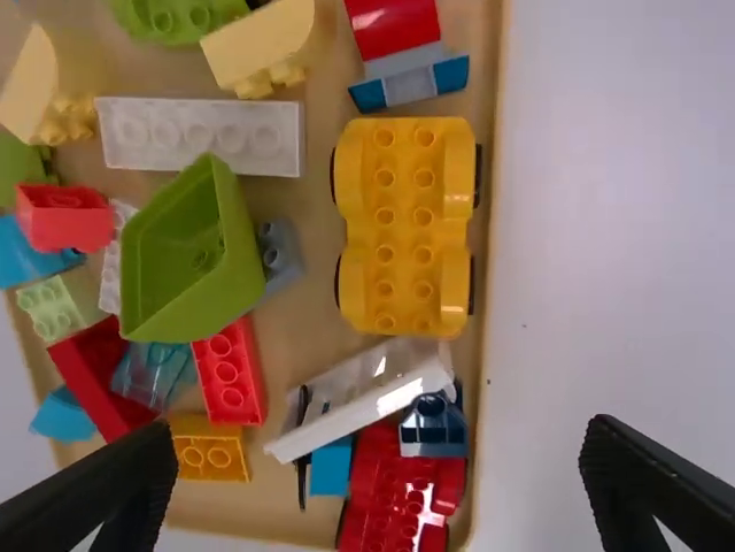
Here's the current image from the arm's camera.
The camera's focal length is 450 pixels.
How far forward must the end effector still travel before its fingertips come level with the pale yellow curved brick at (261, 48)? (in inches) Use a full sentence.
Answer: Only counting the approach direction, the pale yellow curved brick at (261, 48) is forward of the fingertip plane by 4.7in.
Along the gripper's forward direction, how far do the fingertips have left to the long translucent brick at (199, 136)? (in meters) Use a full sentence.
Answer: Along the tool axis, the long translucent brick at (199, 136) sits beyond the tool tip by 0.139m.
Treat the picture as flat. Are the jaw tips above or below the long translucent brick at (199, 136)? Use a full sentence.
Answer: The jaw tips appear below the long translucent brick at (199, 136) in the picture.
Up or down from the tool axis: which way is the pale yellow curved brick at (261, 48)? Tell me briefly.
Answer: It's up.
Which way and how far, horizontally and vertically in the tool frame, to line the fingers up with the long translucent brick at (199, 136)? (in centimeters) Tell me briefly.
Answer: You'd move 8.1cm to the left and 4.2cm up.
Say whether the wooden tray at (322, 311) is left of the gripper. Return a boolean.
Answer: true
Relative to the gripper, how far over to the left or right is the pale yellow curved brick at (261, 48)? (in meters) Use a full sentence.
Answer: Taken left-right from the claw, the pale yellow curved brick at (261, 48) is located 0.044m to the left.
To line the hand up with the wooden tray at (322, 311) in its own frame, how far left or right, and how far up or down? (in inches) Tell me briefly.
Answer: It's 1.2in to the left and 1.8in down.
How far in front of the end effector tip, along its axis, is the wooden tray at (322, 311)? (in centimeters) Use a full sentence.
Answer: Along where the gripper points, the separation between its tips and the wooden tray at (322, 311) is 13.3cm.
